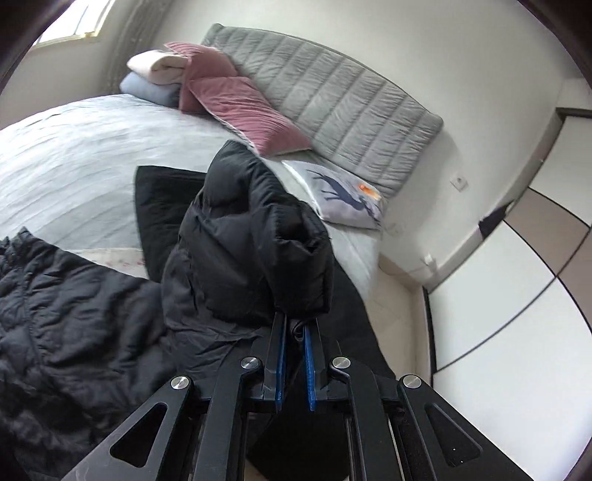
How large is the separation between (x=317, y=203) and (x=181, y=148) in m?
0.479

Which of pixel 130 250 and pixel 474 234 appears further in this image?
pixel 474 234

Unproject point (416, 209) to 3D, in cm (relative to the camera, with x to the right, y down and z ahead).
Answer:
(74.8, -31.7, 128.5)

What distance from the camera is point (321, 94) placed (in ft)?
3.359

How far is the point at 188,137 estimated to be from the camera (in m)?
0.679

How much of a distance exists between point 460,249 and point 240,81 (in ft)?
5.626

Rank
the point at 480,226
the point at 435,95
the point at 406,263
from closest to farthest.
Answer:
the point at 435,95
the point at 480,226
the point at 406,263

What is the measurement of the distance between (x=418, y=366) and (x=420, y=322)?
0.335 metres

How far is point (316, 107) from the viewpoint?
41.64 inches

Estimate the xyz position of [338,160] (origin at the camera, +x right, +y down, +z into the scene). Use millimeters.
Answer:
(217, -532, 1136)

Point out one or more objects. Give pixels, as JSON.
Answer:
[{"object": "bed", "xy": [74, 147]}]

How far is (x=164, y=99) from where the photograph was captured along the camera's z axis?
2.694 ft

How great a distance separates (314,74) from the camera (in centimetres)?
98.4

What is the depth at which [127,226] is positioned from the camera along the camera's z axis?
0.324 m

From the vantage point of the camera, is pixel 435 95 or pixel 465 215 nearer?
pixel 435 95

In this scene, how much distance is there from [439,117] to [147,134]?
139.2 cm

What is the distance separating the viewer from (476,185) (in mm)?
1050

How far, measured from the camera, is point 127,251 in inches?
11.71
